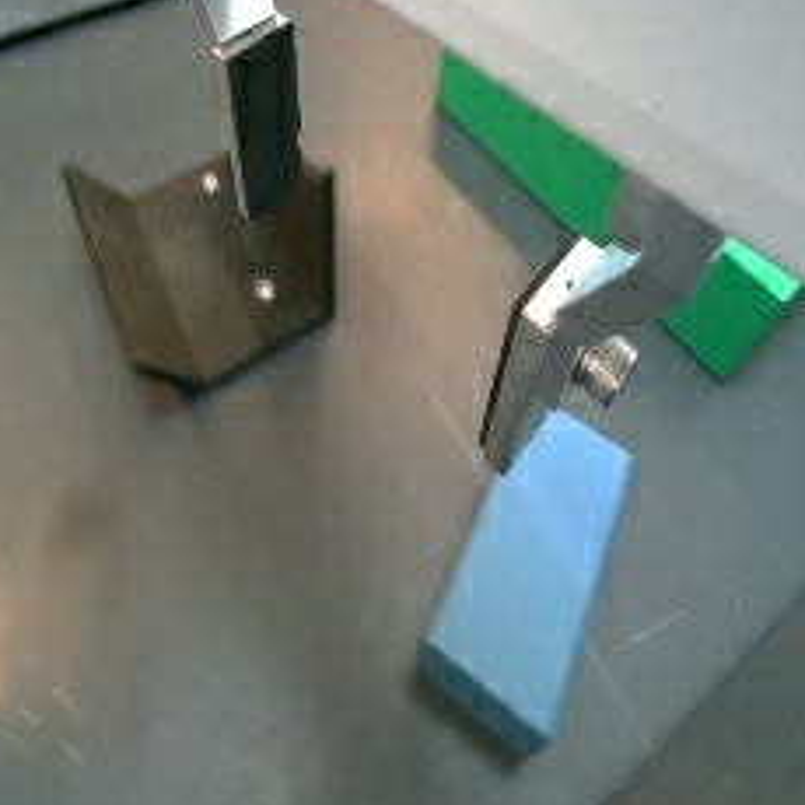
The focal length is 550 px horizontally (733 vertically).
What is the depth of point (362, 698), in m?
0.220
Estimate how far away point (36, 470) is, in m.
0.260
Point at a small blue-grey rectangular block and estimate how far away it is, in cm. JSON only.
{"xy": [505, 642], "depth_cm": 20.0}
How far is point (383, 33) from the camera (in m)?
0.422
